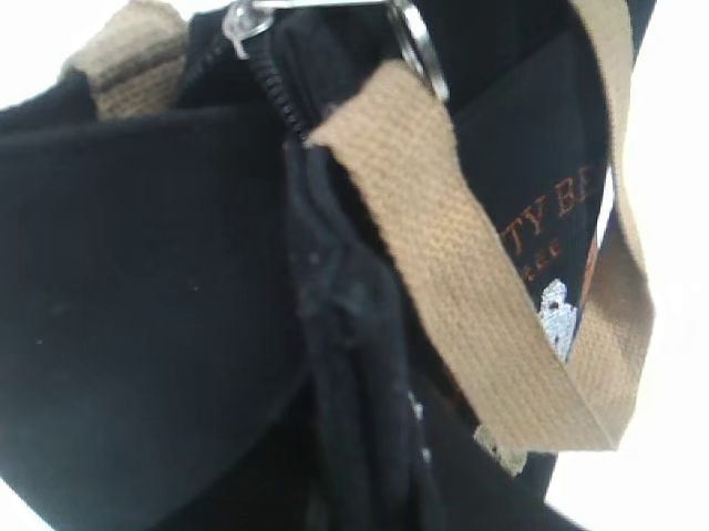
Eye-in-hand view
In three-dimensional space, how far apart are the point at (293, 445) and the point at (478, 496)? Round it. 0.03 m
what is distance of the point at (293, 445) to the camera
Round it. 0.08 m
Estimate how far from the lens the point at (482, 482) is. Round it. 0.07 m
what depth is the point at (468, 493) at
Round it. 0.07 m
Need depth of the point at (454, 429) from the camera. Round it. 0.09 m
